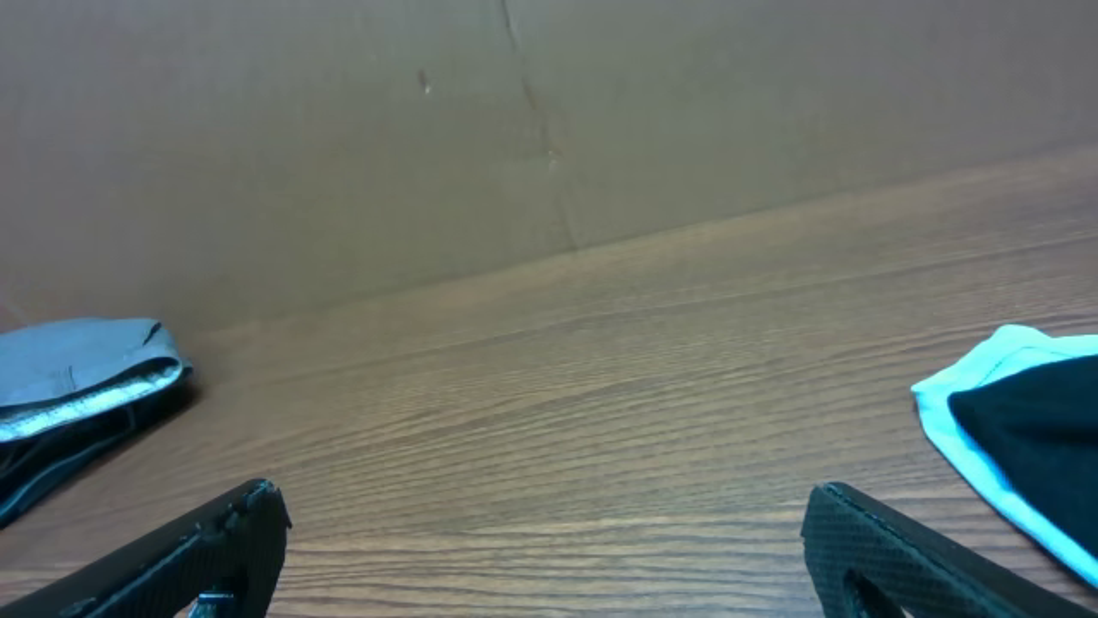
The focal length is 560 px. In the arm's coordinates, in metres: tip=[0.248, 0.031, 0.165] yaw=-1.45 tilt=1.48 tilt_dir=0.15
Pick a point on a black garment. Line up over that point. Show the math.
Black garment: pixel (1026, 414)
Spot straight below the gripper: below the picture
Offset right in the picture ≈ 0.191 m
Offset up in the picture ≈ 0.140 m
Picture right, in the arm's axes = (cos(yaw), sin(yaw)) = (cos(-1.45), sin(-1.45)) = (0.121, -0.993)
Picture up, in the arm's axes = (-sin(yaw), cos(yaw)) = (0.993, 0.121)
Move = offset right × picture right + offset up × picture up = 0.191 × (0.121, -0.993) + 0.140 × (0.993, 0.121) = (0.162, -0.173) m
New position = tip + move = (0.248, 0.031) + (0.162, -0.173) = (0.410, -0.142) m
Distance to move = √(0.162² + (-0.173)²) = 0.237 m
Already lined up (within 0.02 m)? 0.237 ≥ 0.02, so no
